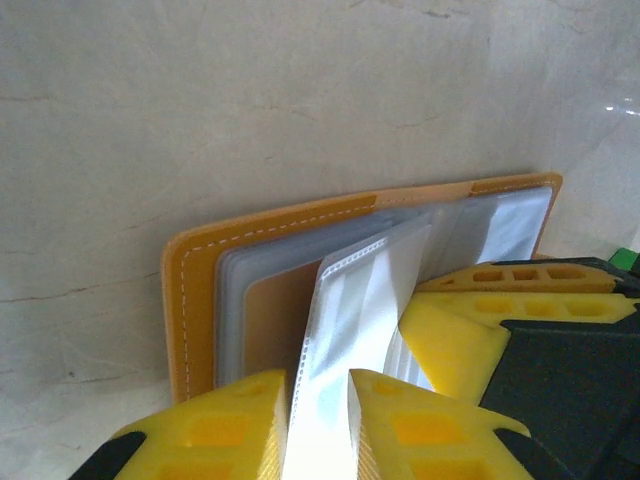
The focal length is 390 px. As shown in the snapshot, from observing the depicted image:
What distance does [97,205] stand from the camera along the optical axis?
7.0 centimetres

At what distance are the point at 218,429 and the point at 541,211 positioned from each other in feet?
0.506

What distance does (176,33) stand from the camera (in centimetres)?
6.6

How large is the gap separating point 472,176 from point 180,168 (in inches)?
3.93

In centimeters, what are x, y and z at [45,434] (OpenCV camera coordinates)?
(-5.7, 4.1, 8.3)

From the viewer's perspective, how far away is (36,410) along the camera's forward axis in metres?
0.079

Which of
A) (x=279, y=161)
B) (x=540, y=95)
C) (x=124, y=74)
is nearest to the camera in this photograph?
(x=124, y=74)

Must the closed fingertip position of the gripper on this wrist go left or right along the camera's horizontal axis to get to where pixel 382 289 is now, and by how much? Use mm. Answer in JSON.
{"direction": "right", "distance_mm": 18}

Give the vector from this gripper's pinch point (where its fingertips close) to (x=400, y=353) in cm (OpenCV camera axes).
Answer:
(3.0, 0.5, 4.6)

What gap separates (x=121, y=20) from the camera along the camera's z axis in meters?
0.061

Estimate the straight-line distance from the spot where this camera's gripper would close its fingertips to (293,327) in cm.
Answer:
1.6

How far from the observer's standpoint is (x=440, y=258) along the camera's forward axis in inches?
5.39

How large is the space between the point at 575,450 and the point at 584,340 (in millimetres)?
32

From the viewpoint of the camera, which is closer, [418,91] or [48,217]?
[48,217]

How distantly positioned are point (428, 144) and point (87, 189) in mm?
89

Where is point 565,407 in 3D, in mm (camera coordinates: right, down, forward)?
(65, 43, 101)

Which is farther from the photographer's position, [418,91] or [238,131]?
[418,91]

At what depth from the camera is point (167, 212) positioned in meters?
0.078

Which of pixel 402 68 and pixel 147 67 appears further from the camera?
pixel 402 68

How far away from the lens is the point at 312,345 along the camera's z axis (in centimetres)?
9.1

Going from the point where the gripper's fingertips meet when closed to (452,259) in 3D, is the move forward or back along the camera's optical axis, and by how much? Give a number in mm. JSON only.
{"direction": "forward", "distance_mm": 49}

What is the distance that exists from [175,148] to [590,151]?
19.1 centimetres

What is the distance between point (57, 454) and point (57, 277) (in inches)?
1.75

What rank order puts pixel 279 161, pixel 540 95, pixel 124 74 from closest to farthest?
pixel 124 74 → pixel 279 161 → pixel 540 95

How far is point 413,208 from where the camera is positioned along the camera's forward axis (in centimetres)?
11.9

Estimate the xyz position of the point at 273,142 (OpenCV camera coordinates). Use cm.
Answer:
(-0.9, -2.1, 8.5)

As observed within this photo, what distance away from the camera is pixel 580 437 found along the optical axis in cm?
10.1
